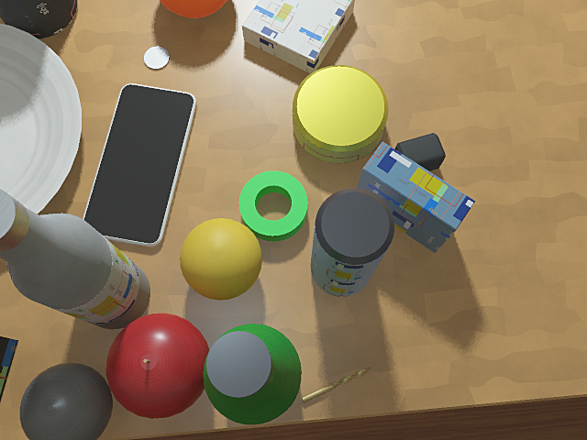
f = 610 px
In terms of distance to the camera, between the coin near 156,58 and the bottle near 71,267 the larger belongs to the coin.
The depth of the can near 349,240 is 0.401 metres.
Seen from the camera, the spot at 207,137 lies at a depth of 0.568 metres.
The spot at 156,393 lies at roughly 0.438 metres from the camera.
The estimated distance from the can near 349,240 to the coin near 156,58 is 0.305 metres.
